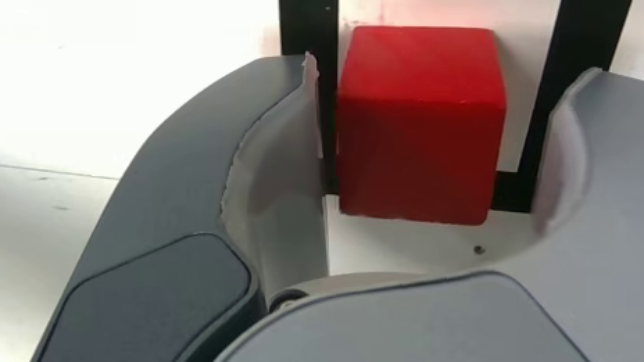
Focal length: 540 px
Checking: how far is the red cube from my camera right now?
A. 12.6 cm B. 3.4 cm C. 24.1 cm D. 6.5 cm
A. 12.6 cm
